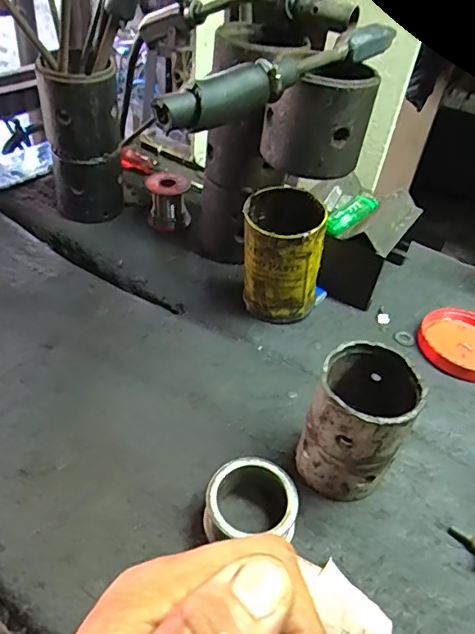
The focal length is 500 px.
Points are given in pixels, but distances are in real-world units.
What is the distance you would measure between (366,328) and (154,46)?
17.76 inches

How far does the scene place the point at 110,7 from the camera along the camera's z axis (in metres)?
0.484

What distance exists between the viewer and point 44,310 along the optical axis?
511mm

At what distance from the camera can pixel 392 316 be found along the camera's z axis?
0.541m

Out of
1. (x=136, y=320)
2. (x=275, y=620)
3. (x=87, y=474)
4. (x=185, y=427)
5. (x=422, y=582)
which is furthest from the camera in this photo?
(x=136, y=320)

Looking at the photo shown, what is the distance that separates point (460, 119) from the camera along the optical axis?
8.428 feet

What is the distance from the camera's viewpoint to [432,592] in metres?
0.336

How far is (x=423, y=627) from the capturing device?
320mm

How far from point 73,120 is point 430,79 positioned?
0.679 metres

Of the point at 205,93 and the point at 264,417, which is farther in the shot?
the point at 264,417

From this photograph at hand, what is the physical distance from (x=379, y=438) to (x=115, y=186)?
0.446 m

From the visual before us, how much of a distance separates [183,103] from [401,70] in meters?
0.500

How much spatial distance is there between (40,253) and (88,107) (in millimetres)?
172

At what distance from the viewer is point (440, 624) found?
0.322 metres

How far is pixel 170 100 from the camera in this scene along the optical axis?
0.297 meters

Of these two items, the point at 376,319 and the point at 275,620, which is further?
the point at 376,319

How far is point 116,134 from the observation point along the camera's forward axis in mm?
571

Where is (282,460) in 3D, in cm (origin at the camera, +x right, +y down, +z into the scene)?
(3.7, 11.6, 40.4)

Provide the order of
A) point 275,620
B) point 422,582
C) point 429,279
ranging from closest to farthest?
point 275,620 → point 422,582 → point 429,279

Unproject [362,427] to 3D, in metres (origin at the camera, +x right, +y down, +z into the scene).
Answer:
(0.077, 0.068, 0.310)

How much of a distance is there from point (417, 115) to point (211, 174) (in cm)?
61.4

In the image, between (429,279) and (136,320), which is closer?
(136,320)

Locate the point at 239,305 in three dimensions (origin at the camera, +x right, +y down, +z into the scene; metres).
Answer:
(0.002, -0.012, 0.530)
